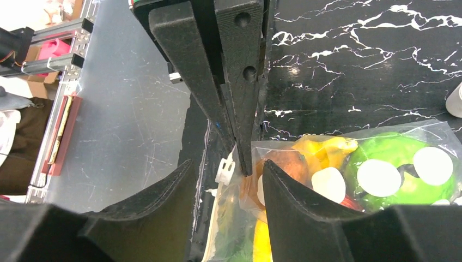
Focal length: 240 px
Q1. fingertips to the fake food, forward component along the approach axis only?
A1. 1.5 centimetres more.

Q2. State the lateral offset of the slider with respect to the gripper tips.
A2. About 0.2 centimetres to the left, I think.

Q3. Is the tool tip left of the fake food?
A3. yes

Q4. So how far away from us is the slider in this picture?
A4. About 14.8 centimetres from the camera.

